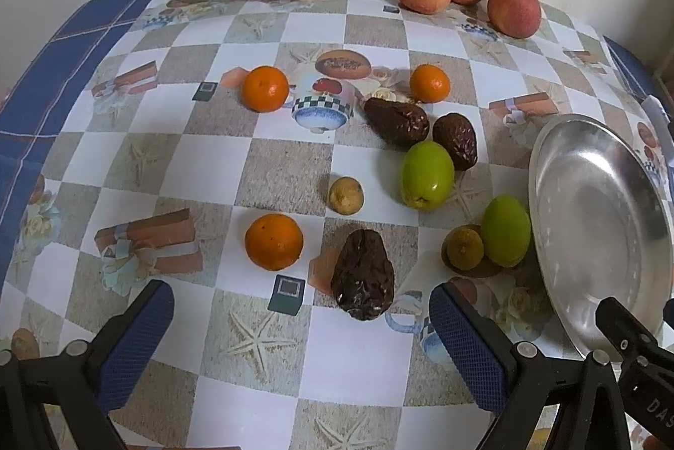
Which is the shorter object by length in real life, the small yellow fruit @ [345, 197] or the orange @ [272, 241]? the small yellow fruit
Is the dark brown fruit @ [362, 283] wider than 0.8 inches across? yes
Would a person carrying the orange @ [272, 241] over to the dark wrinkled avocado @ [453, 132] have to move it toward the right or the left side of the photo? right
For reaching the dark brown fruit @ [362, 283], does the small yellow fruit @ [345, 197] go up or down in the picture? down
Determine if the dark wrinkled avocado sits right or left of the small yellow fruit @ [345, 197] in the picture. right
